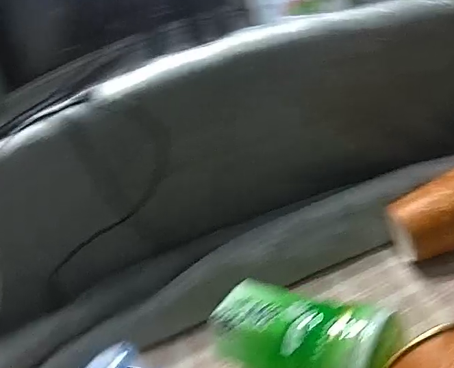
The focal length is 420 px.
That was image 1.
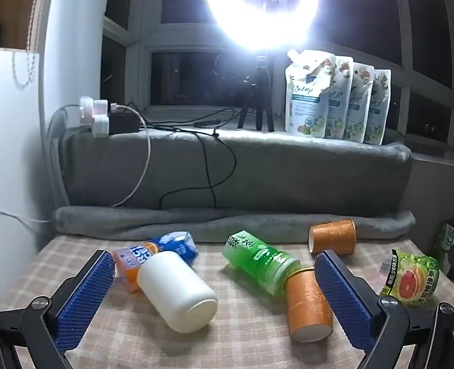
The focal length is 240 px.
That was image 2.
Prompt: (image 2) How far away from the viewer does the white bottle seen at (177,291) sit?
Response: Approx. 24.5 centimeters.

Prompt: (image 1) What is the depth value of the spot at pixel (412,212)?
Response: Approx. 30.1 centimeters.

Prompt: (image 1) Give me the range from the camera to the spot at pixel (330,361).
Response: Approx. 20.8 centimeters.

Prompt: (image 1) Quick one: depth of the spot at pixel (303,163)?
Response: Approx. 36.1 centimeters.

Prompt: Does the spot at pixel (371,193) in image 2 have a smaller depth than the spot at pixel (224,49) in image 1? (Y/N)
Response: N.

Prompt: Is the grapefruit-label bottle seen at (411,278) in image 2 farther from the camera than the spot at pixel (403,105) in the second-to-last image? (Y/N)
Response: N.

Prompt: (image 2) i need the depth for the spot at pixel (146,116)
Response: Approx. 110.0 centimeters.

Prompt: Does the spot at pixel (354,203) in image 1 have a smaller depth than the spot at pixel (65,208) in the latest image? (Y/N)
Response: Y.

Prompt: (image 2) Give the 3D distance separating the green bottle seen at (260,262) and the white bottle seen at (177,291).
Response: Approx. 13.0 centimeters.

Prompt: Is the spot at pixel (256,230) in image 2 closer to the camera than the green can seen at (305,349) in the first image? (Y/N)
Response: N.

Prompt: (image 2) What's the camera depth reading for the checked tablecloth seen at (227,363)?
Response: Approx. 21.6 centimeters.

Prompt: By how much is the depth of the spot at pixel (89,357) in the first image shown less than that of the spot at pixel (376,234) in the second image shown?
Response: 12.8 centimeters.

